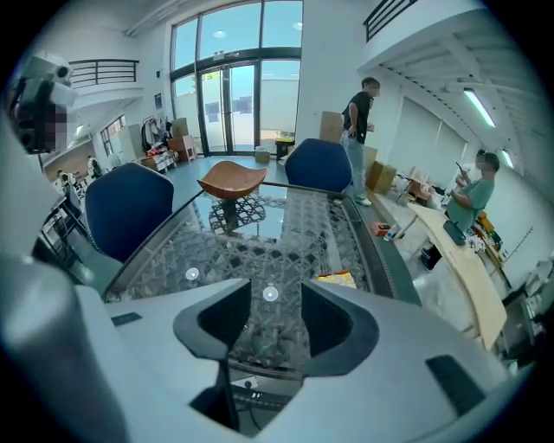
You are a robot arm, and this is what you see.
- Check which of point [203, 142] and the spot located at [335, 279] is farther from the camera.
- Point [203, 142]
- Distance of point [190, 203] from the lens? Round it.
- 0.42 metres
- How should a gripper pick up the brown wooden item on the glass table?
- Gently, by its rim
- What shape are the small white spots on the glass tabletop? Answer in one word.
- Round
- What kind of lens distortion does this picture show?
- Wide-angle fisheye distortion
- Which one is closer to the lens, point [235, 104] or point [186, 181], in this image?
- Point [186, 181]
